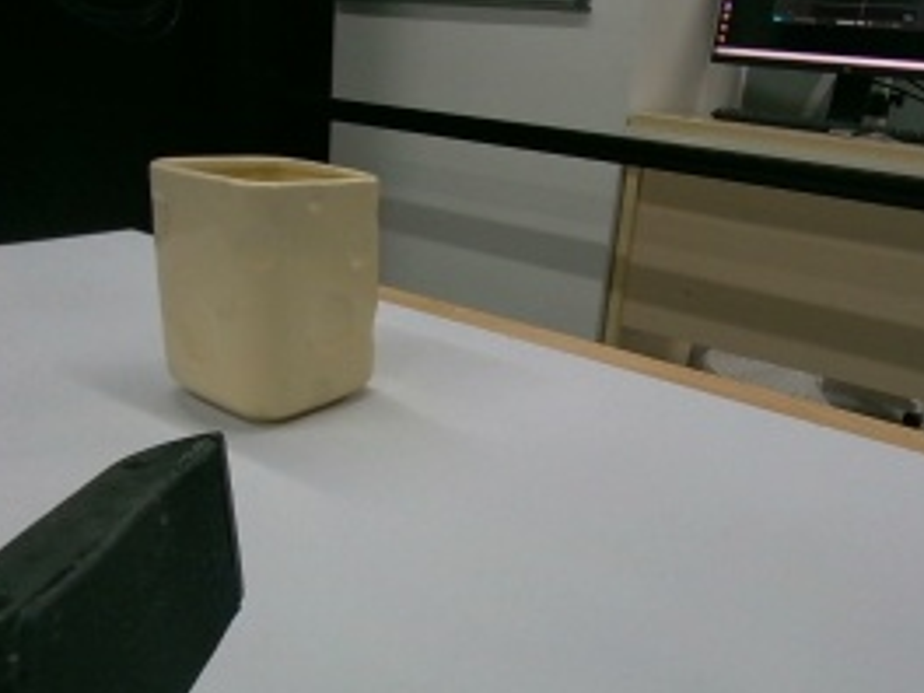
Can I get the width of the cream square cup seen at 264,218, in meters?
Best guess: 0.097m.

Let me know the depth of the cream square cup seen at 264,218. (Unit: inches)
Its depth is about 12.1in.

